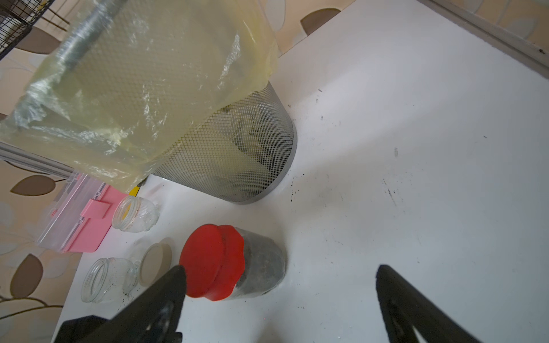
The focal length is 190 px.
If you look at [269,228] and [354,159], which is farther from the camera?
[269,228]

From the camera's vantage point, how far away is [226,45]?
17.3cm

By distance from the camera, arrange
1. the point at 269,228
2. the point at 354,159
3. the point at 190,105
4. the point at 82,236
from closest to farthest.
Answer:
the point at 190,105
the point at 354,159
the point at 269,228
the point at 82,236

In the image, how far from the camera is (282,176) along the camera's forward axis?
1.127 ft

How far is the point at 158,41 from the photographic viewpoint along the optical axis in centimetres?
14.6

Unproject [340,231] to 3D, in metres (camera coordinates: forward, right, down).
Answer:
(0.258, 0.082, 0.079)

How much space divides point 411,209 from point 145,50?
298mm

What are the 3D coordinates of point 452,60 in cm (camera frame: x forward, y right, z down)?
(27.7, 25.1, -14.5)

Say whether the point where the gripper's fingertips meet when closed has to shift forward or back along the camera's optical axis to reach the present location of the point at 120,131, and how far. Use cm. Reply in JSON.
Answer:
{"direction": "forward", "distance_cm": 6.5}

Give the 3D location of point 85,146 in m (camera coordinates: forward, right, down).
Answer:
(0.157, -0.159, -0.017)

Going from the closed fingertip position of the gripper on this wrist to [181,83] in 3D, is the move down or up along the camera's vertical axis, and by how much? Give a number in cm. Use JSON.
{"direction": "up", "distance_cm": 11.9}

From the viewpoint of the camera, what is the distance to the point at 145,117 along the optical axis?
0.534 feet

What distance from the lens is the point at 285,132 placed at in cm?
33.2

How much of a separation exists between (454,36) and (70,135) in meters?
0.484

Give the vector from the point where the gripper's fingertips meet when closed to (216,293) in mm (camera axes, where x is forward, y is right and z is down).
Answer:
(90, -61, 63)

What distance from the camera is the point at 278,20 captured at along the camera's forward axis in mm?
488

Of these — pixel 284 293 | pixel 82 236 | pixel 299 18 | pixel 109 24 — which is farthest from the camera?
pixel 82 236

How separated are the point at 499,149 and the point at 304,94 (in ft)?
0.981

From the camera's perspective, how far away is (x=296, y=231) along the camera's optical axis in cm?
28.8

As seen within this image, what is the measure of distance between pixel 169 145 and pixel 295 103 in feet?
0.929

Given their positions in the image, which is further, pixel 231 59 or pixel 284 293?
pixel 284 293

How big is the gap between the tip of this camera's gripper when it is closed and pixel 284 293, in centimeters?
19.8

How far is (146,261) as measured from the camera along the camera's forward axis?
0.431 metres

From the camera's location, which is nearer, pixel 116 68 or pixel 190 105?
pixel 116 68

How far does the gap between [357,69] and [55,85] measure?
1.296 feet

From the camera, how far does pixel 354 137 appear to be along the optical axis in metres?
0.304

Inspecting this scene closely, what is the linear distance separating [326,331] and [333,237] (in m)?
0.098
